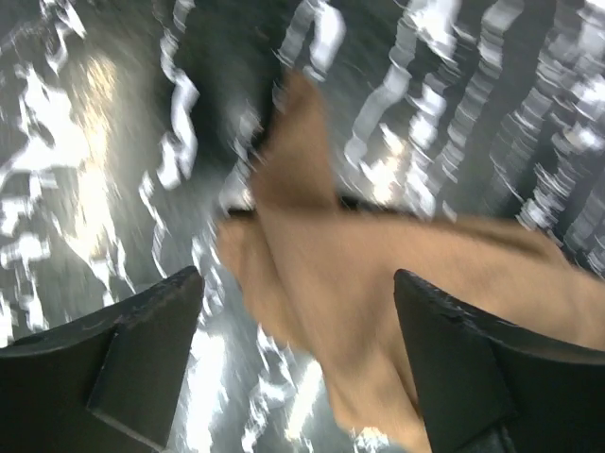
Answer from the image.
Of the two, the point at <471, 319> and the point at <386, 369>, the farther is the point at <386, 369>.
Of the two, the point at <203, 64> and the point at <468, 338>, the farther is the point at <203, 64>.
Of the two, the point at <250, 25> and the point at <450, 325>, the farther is the point at <250, 25>.
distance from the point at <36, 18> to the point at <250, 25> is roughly 8.3 cm
